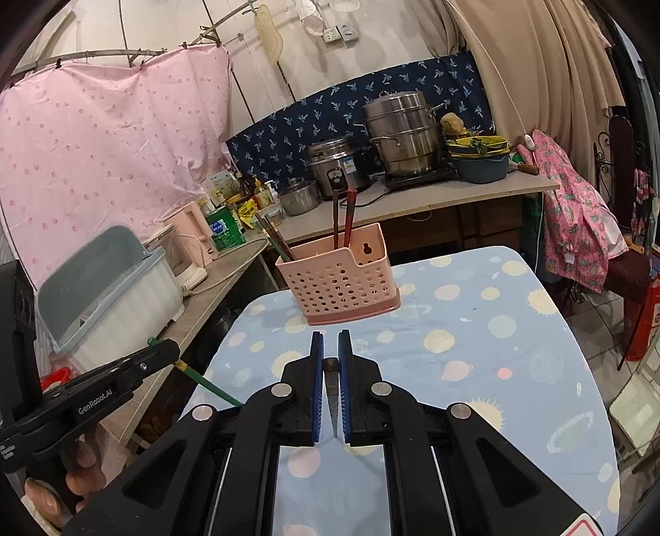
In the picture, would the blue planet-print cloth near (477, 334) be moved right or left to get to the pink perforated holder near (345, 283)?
left
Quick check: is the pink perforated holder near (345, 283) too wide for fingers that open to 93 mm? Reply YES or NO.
YES
